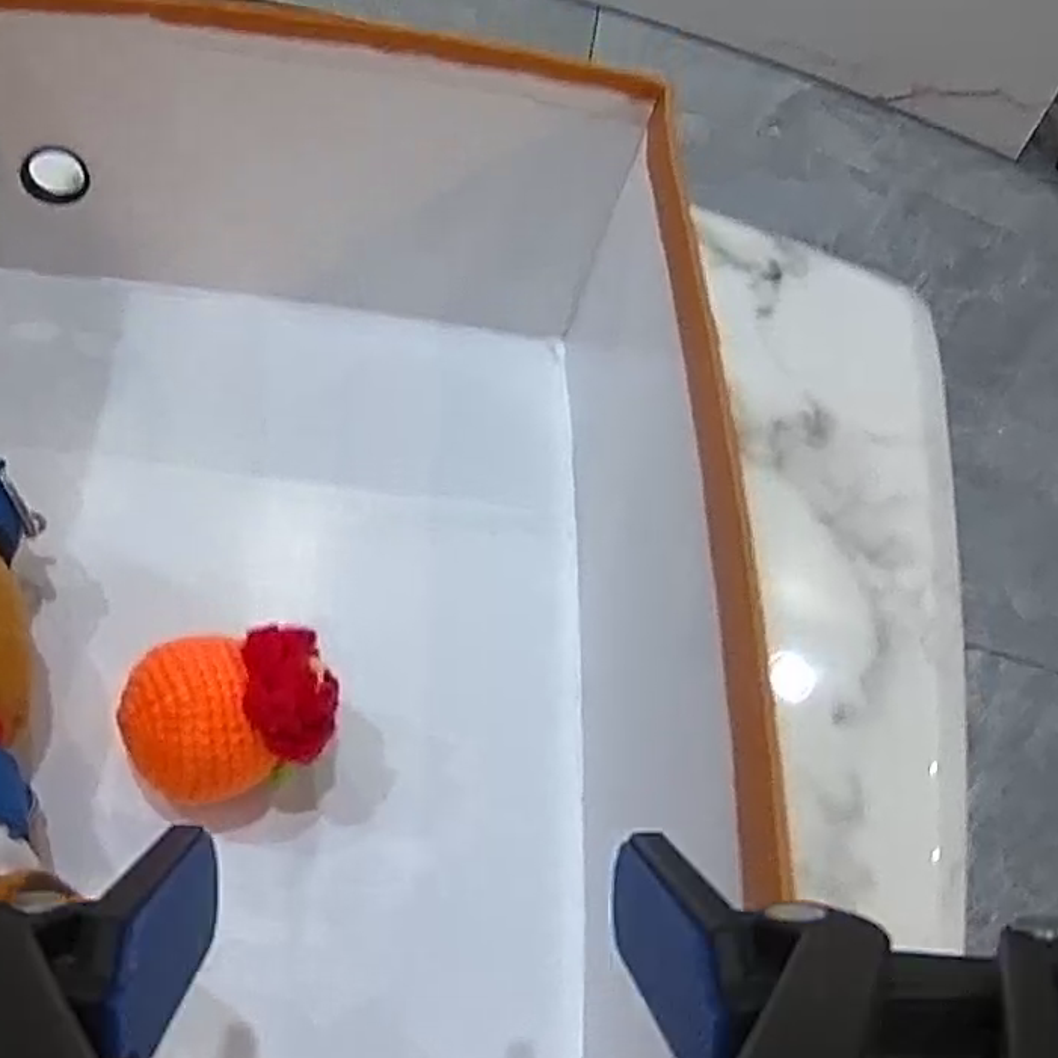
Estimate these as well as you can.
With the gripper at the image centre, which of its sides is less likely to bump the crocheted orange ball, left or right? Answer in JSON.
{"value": "right"}
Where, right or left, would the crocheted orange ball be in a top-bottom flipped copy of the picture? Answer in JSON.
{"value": "left"}
